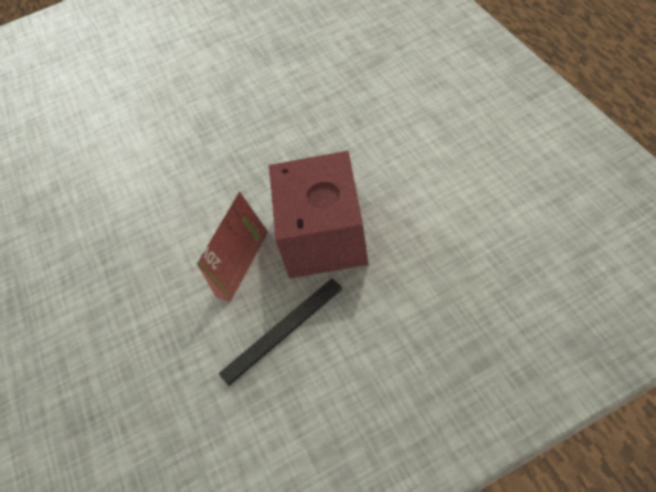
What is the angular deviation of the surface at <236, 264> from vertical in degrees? 15
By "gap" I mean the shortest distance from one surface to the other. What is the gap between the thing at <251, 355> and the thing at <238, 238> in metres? 0.06
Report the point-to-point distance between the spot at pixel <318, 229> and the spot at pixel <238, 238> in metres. 0.10
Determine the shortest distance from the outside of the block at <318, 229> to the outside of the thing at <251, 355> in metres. 0.01
